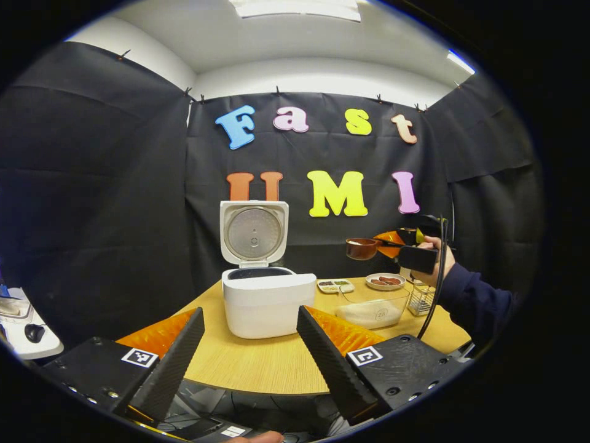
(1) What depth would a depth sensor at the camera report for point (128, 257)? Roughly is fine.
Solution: 65 cm, roughly.
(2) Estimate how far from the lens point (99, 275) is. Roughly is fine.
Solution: 47 cm.
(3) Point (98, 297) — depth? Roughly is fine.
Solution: Maybe 44 cm.
